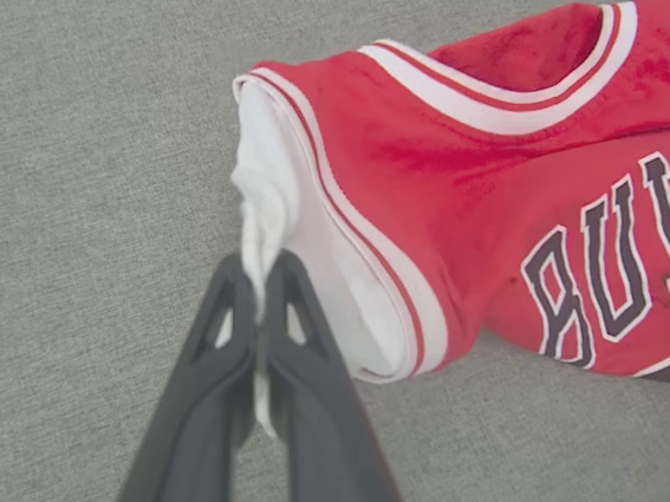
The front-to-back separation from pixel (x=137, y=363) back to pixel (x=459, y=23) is 8.1 cm.
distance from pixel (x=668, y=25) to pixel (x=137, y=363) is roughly 27.9 cm
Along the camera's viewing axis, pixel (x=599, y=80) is 25.9 cm out.
